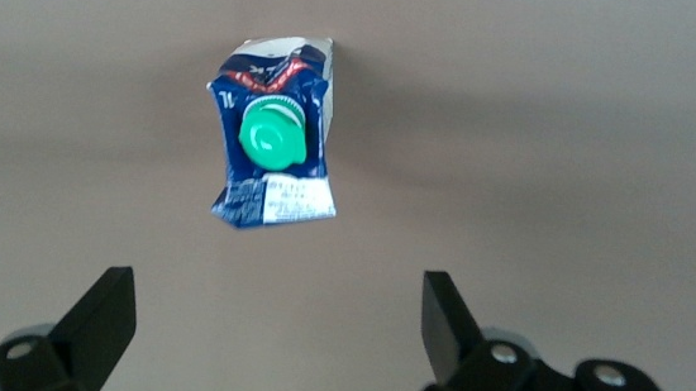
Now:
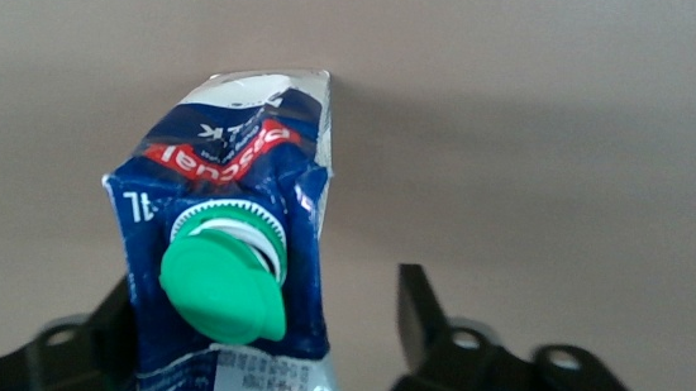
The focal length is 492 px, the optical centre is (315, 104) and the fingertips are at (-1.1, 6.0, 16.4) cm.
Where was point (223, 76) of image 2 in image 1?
[255, 40]
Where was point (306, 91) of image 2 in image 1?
[317, 47]
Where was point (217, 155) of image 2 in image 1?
[263, 80]
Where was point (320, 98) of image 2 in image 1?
[325, 52]
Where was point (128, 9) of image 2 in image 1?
out of view
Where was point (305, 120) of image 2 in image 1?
[316, 61]
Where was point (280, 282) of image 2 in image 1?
[303, 135]
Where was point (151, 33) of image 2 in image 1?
[202, 8]
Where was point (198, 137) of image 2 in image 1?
[253, 69]
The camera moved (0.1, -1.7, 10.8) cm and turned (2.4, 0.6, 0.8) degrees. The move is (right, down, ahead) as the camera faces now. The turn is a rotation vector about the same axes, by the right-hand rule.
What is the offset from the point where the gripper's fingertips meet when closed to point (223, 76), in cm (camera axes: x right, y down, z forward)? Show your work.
Match in image 1: (255, 40)
Lens distortion: small
Without the rotation = (255, 40) rotated by (-2.4, -0.6, -0.8) degrees = (249, 62)
Parallax in x = 249 - 223 = 26 px
Pixels from centre = 249 - 315 = -66 px
Depth = (focal length * move right - pixels from centre * move ahead) / parallax = (492 * 0.1 - (-66) * 10.8) / 26 = (49.2 - (-712.8)) / 26 = 762 / 26 = 29.3 cm
Right of the camera = (x - centre x) * depth / focal length = (223 - 315) * 29.3 / 492 = -5.5 cm
Down from the camera = (y - centre y) * depth / focal length = (76 - 104) * 29.3 / 492 = -1.7 cm
From the fingertips = (right, down, depth) - fingertips = (-5.5, -1.7, 29.3) - (-1.1, 6.0, 16.4) = (-4.4, -7.7, 12.9) cm
Is that point where the fingertips would close? no
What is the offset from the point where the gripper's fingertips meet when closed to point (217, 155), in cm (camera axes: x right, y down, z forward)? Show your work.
Match in image 1: (263, 80)
Lens distortion: small
Without the rotation = (263, 80) rotated by (-2.4, -0.6, -0.8) degrees = (258, 101)
Parallax in y = 101 - 155 = -54 px
Pixels from centre = 101 - 104 = -3 px
Depth = (focal length * move down - pixels from centre * move ahead) / parallax = (492 * (-1.7) - (-3) * 10.8) / (-54) = (-836.4 - (-32.4)) / (-54) = -804 / (-54) = 14.9 cm
Right of the camera = (x - centre x) * depth / focal length = (217 - 315) * 14.9 / 492 = -3.0 cm
Down from the camera = (y - centre y) * depth / focal length = (155 - 104) * 14.9 / 492 = 1.5 cm
From the fingertips = (right, down, depth) - fingertips = (-3.0, 1.5, 14.9) - (-1.1, 6.0, 16.4) = (-1.9, -4.5, -1.5) cm
Is that point where the fingertips would close? no
